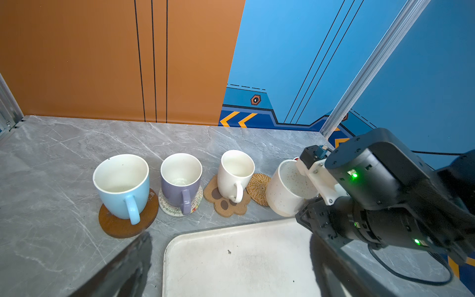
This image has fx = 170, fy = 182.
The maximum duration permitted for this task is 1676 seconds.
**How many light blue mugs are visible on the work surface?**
There is one light blue mug visible on the work surface.

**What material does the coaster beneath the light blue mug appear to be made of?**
The coaster appears to be made of wood or a similar brown material such as cork.

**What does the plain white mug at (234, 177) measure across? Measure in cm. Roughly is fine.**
7 cm

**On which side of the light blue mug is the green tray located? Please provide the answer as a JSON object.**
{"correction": "The tray is white, not green.", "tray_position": "to the lower right of the light blue mug"}

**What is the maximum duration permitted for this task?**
The maximum duration permitted for this task is 1676 seconds.

